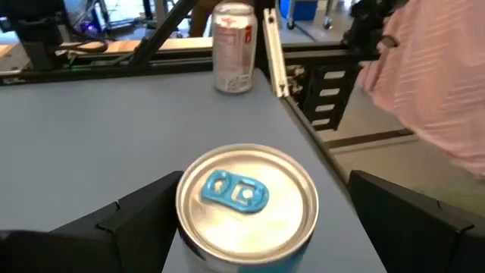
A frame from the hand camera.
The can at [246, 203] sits 2 centimetres from the gripper's fingertips.
